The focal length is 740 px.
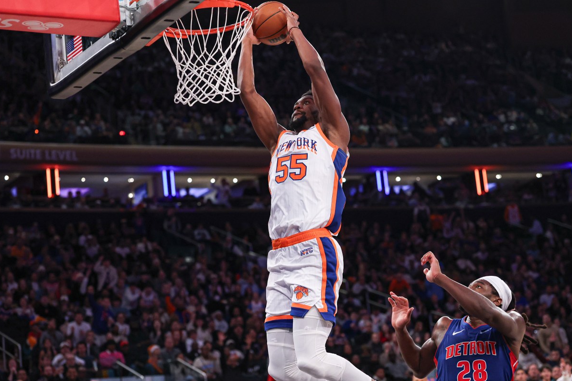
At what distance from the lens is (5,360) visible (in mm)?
12978

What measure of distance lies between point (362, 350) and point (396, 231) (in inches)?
388

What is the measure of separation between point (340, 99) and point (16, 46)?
415 inches

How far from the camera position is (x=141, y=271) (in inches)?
681

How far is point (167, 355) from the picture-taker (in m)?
12.7

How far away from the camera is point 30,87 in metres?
21.0

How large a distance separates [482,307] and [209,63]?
3280mm

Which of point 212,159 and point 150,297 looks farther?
point 212,159

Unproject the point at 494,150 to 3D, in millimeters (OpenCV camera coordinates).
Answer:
(6868, -1323, 24539)

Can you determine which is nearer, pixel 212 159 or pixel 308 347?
pixel 308 347

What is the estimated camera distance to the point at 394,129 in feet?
79.6

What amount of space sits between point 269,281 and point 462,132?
20.8 metres

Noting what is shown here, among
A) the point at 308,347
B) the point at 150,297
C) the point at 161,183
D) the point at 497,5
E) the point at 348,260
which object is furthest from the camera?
the point at 497,5

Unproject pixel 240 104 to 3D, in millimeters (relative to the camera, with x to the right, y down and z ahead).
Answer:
(-1447, -2726, 23719)

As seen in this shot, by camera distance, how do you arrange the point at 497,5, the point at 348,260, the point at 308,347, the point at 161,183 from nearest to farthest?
the point at 308,347
the point at 348,260
the point at 161,183
the point at 497,5

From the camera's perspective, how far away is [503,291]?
4.85 meters

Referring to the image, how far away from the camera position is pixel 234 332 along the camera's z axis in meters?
14.4

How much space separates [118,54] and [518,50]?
28086 mm

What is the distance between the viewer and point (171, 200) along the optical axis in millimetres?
21512

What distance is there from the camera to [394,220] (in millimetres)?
23690

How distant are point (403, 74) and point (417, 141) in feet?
13.9

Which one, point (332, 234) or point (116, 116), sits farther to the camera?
point (116, 116)

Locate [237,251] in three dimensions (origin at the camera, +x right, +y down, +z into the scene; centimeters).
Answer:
(-130, 165, 2001)
